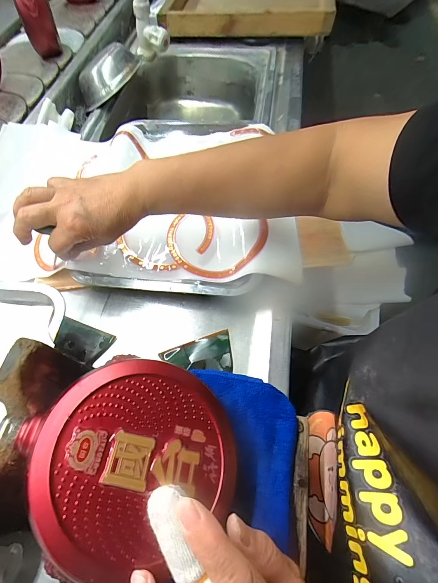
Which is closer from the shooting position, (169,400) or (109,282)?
(169,400)

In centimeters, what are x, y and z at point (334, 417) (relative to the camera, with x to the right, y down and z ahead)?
(11.7, 13.4, 30.0)

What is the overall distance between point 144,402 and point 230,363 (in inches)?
5.81

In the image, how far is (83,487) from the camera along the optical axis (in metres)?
0.15

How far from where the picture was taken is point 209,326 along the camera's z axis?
0.35m

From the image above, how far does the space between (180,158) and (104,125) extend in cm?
40.3

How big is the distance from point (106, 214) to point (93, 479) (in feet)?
0.79

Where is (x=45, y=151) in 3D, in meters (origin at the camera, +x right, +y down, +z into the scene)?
(-0.319, -0.250, 0.508)

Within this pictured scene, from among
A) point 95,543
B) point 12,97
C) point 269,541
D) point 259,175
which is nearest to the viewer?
point 95,543

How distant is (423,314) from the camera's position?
227 mm

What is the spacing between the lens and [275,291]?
1.184 ft

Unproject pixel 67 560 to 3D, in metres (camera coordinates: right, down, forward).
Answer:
(-0.082, 0.145, 0.132)

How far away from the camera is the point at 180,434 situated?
0.606 feet

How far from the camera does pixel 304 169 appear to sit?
0.30m

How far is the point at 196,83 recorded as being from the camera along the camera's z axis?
84.9cm

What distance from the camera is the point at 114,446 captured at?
0.17 metres

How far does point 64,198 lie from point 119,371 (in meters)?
0.20

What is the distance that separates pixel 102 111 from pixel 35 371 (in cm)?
61.4

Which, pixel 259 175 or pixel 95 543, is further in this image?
pixel 259 175

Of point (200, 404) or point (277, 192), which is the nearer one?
point (200, 404)

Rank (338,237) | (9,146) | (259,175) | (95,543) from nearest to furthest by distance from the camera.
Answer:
(95,543) → (259,175) → (338,237) → (9,146)

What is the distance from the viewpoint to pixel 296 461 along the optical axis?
238 millimetres

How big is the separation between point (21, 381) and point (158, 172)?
228 millimetres
